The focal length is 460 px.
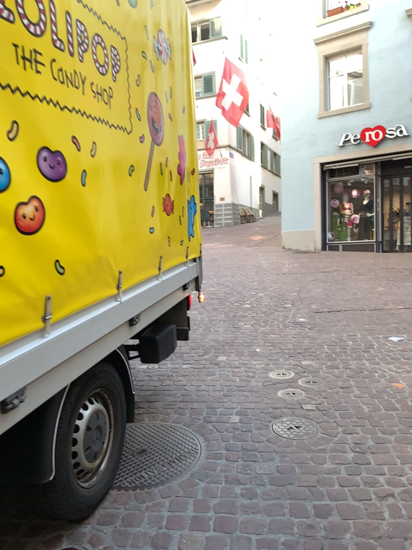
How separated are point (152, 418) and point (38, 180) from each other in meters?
1.96

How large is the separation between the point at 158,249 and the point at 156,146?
595mm

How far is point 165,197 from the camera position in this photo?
2.81 m

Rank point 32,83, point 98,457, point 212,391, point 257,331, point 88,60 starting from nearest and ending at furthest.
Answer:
1. point 32,83
2. point 88,60
3. point 98,457
4. point 212,391
5. point 257,331

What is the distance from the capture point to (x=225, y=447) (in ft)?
8.54

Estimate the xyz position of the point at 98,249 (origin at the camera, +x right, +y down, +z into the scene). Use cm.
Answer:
(-46, -10, 194)

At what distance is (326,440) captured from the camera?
8.60 feet

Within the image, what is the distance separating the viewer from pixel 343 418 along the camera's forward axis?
2873 millimetres

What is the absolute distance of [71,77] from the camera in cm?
170

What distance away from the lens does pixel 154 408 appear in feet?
10.4

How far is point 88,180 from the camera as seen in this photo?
1819 mm

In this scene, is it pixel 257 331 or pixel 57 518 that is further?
pixel 257 331

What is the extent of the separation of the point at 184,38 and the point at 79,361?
87.7 inches

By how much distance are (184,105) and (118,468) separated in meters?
2.23

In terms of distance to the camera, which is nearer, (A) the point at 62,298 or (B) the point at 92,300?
(A) the point at 62,298

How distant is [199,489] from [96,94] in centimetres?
186

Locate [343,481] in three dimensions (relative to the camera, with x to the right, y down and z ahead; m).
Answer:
(0.66, 1.01, 2.23)

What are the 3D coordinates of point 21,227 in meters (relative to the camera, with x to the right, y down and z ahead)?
(-0.57, -0.14, 1.42)

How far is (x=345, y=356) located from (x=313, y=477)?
1905 millimetres

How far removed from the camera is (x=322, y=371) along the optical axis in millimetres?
3709

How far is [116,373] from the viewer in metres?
2.36

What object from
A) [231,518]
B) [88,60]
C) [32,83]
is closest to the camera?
[32,83]
